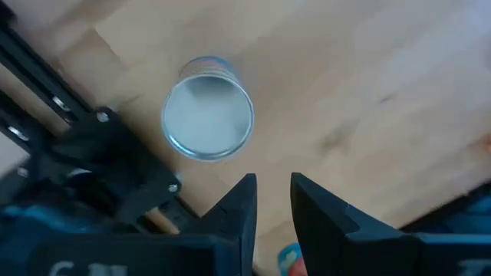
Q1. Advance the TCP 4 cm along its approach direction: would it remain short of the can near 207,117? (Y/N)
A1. Y

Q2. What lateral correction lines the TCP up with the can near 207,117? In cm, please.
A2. 4.0 cm to the left

